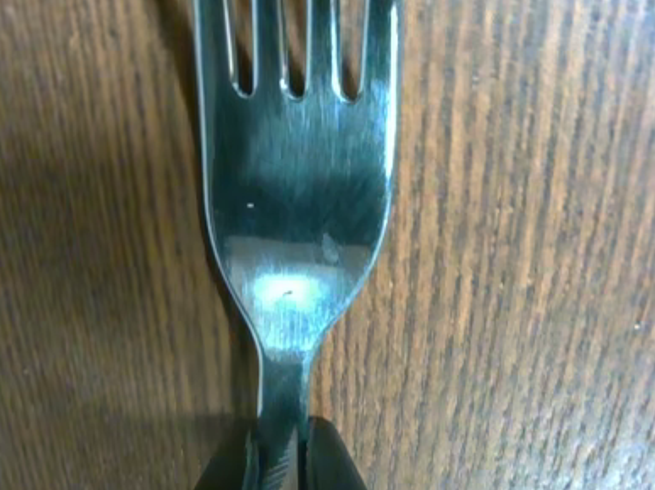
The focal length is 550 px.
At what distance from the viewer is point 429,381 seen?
0.303 feet

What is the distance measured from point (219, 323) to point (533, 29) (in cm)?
6.3

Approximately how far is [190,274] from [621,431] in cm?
7.5

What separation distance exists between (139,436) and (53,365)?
0.82 inches

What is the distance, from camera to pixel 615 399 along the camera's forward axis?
0.301ft

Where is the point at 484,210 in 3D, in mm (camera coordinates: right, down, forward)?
(22, -5, 81)

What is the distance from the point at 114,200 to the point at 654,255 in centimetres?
8.1

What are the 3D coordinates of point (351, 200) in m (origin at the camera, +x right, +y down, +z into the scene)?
(0.003, -0.006, 0.079)

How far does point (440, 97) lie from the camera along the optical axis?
0.250 ft

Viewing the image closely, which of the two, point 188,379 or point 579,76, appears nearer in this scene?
point 579,76

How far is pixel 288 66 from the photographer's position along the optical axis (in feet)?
0.245

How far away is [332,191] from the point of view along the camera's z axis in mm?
78

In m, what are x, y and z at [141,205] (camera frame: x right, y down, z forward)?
(-0.029, -0.006, 0.084)

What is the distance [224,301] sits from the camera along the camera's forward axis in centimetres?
8.9

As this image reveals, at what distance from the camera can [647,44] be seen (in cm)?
7.3

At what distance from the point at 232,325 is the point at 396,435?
3.5 cm

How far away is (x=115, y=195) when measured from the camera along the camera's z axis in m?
0.083

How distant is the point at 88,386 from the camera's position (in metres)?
0.097
